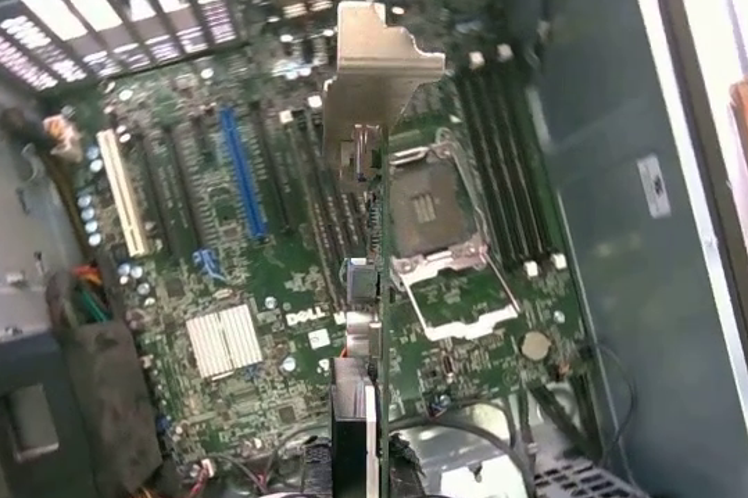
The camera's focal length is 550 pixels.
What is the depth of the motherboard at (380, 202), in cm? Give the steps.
Actual span: about 30.9 cm
Opposite edges: (110, 267), (541, 164)
Span in the image = sqrt((541 - 110)^2 + (267 - 164)^2) = 443 px
Depth = focal length * actual span / span in the image = 550 * 30.9 / 443 = 38.4 cm
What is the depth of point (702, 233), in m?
0.241
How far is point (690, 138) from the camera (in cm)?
23.9
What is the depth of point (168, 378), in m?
0.382
